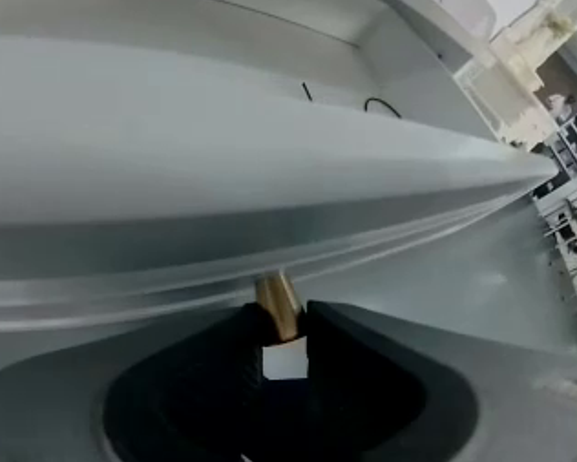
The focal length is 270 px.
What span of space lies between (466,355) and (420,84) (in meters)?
0.330

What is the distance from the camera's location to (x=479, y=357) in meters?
0.060

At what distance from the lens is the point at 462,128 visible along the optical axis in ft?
0.880

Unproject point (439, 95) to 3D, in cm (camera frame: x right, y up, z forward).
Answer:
(18.2, 15.4, 27.6)

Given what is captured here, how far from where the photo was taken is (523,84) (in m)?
0.861

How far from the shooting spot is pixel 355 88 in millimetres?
285

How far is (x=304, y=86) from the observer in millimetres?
238

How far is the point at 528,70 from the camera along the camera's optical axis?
1058mm

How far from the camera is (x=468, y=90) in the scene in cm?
105.9

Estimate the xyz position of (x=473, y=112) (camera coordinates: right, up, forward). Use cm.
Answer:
(20.9, 12.4, 25.3)

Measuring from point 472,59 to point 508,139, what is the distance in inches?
48.99

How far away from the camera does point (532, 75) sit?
44.34 inches

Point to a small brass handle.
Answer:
(272, 296)
